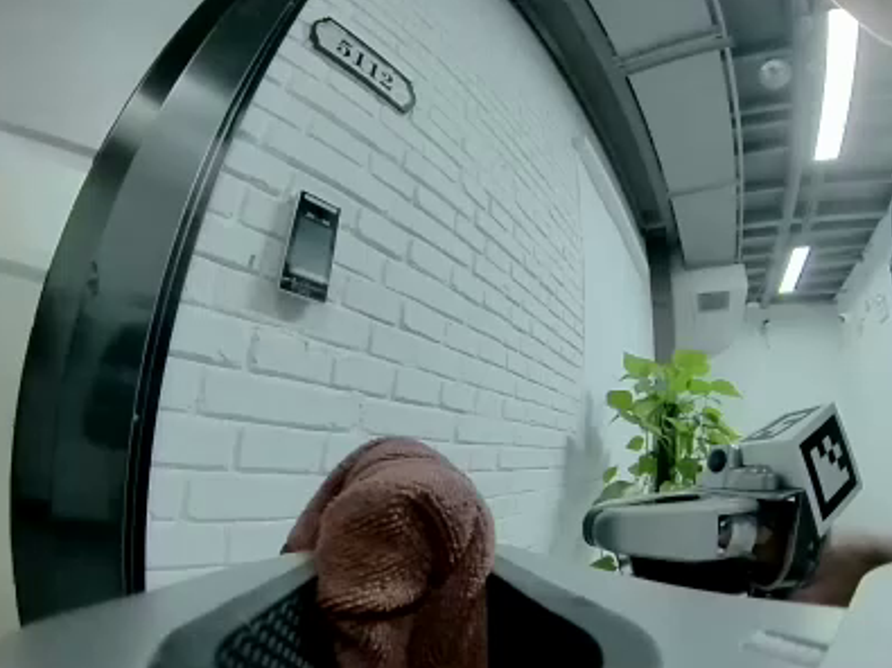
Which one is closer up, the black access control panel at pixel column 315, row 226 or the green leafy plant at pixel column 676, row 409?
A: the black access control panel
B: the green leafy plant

A: the black access control panel

